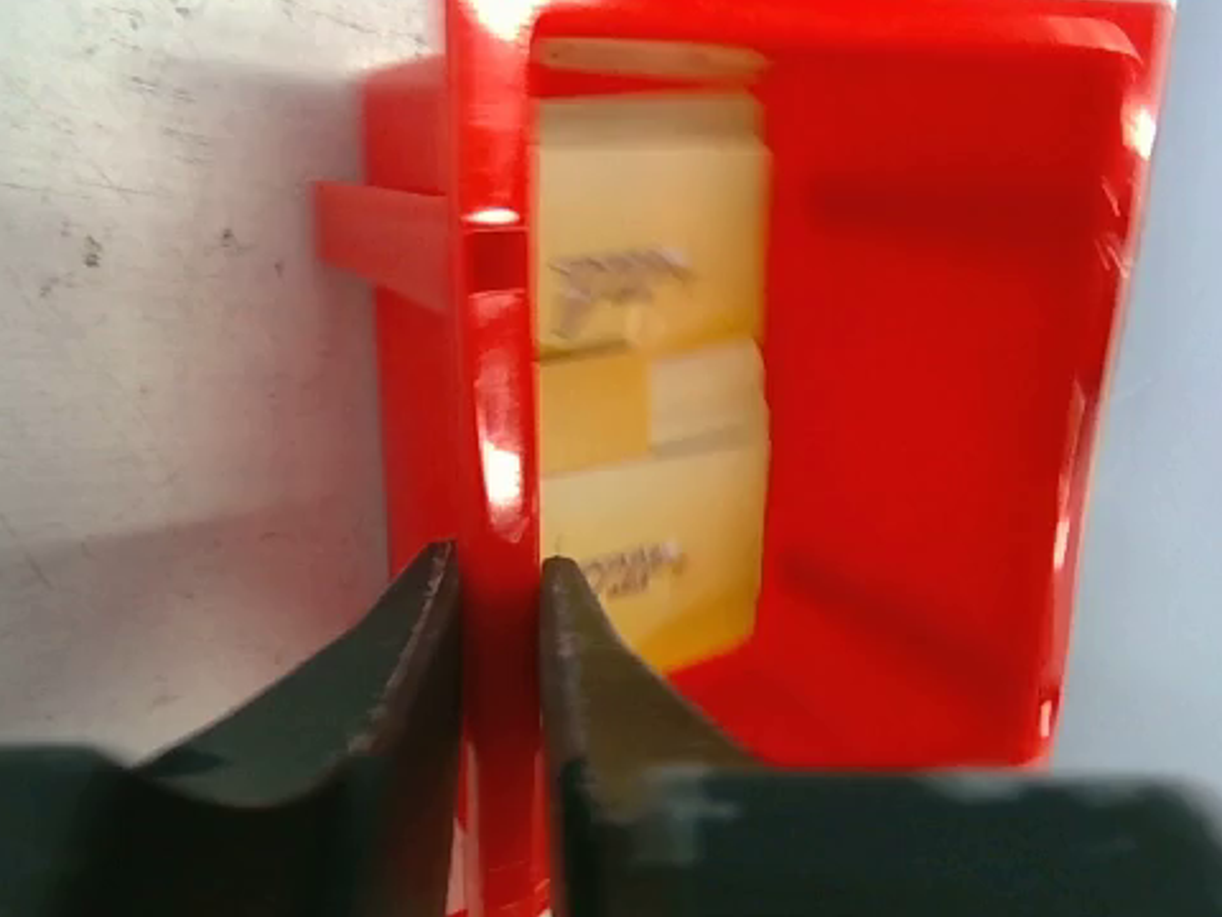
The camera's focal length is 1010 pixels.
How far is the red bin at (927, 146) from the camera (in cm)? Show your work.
Real span ≈ 13.7 cm
Edge pixels: (386, 448), (1082, 501)
Span in pixels = sqrt((1082 - 386)^2 + (501 - 448)^2) = 698 px
Depth = focal length * real span / span in pixels = 1010 * 13.7 / 698 = 19.8 cm
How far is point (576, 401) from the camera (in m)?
0.209
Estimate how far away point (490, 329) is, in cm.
11.8
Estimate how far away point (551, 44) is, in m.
0.120
